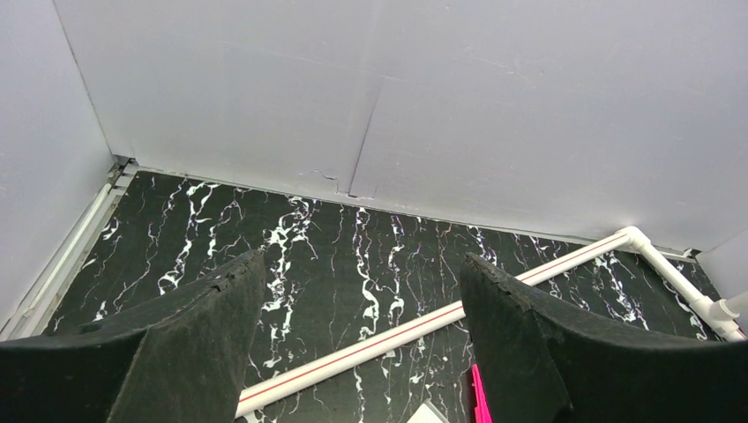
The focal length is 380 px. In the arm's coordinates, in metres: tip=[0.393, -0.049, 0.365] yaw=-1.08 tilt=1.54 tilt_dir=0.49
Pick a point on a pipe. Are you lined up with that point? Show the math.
Pipe: at (307, 374)
Going straight down, the gripper lands: below the picture
Error right in the picture ≈ 0.011 m
Error up in the picture ≈ 0.050 m
Picture right, in the arm's axes = (cos(yaw), sin(yaw)) = (cos(-1.08), sin(-1.08)) = (0.471, -0.882)
Picture up, in the arm's axes = (-sin(yaw), cos(yaw)) = (0.882, 0.471)
Move = error right · picture right + error up · picture up = 0.011 · (0.471, -0.882) + 0.050 · (0.882, 0.471) = (0.049, 0.014) m
Goal = tip + move = (0.393, -0.049) + (0.049, 0.014) = (0.442, -0.035) m
Distance to move = √(0.049² + 0.014²) = 0.051 m
Lined up (within 0.02 m)? 0.051 ≥ 0.02, so no
